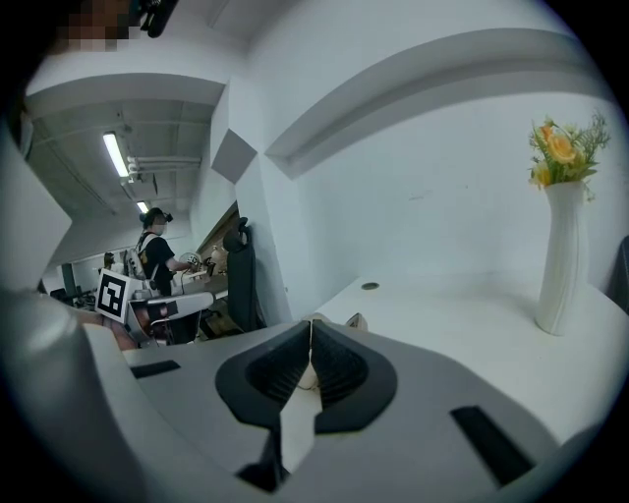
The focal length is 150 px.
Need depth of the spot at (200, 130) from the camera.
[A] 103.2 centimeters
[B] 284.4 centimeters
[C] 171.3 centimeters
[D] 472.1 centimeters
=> C
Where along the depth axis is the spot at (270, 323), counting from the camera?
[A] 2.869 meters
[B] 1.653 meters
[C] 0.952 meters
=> C
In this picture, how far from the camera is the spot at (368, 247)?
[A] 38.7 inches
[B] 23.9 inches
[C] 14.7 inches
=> B
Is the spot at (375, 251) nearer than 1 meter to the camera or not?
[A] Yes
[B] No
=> A
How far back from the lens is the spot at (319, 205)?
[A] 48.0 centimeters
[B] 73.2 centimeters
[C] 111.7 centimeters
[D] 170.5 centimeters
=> B
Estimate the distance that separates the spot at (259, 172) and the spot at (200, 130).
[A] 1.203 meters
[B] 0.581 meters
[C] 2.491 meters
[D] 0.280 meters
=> C
